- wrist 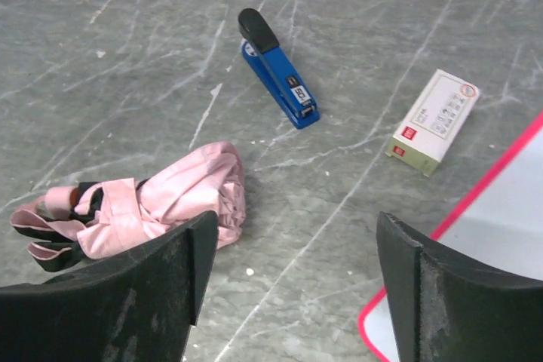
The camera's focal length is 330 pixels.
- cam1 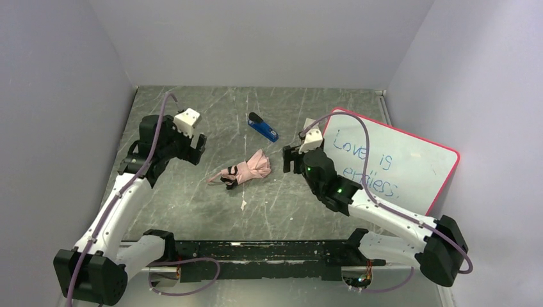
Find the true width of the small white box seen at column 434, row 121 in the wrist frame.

5.5 centimetres

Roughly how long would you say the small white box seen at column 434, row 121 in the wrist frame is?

11.6 centimetres

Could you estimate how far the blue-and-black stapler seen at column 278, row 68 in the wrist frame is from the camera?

36.5 centimetres

